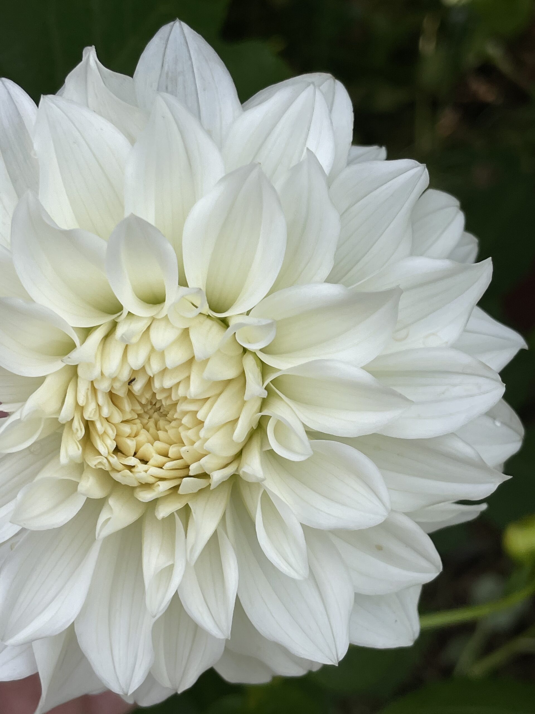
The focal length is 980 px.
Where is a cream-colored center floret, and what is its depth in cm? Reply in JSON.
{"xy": [161, 405], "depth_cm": 20.5}
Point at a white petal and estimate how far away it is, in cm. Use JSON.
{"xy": [170, 170], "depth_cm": 19.1}
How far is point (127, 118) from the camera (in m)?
0.20
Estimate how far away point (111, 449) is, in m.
0.20
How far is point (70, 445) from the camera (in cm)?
20.1
